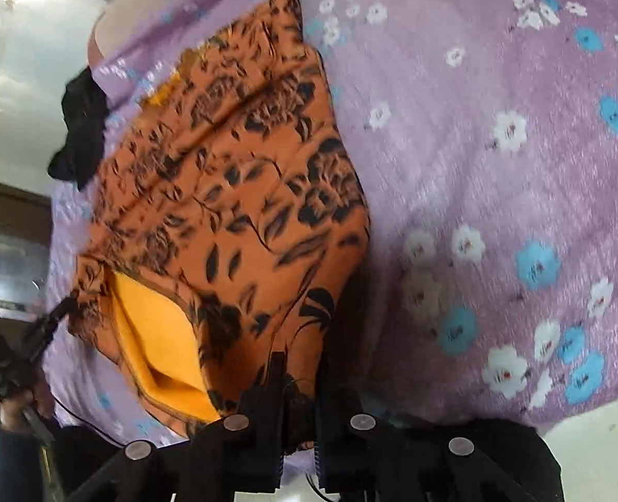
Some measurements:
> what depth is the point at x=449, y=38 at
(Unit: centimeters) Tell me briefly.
Measured from the camera, the point at x=449, y=38 is 17.3cm away.
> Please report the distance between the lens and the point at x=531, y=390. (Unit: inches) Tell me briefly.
From the viewpoint of this photo, the point at x=531, y=390 is 4.2in away.
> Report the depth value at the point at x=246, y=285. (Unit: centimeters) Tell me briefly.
From the lens, the point at x=246, y=285 is about 21.2cm away.
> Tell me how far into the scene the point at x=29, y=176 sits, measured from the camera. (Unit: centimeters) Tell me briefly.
Looking through the camera, the point at x=29, y=176 is about 100.0cm away.
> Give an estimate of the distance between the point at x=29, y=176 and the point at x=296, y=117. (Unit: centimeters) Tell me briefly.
The point at x=29, y=176 and the point at x=296, y=117 sit about 148.4cm from each other.
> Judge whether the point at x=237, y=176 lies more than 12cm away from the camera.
yes
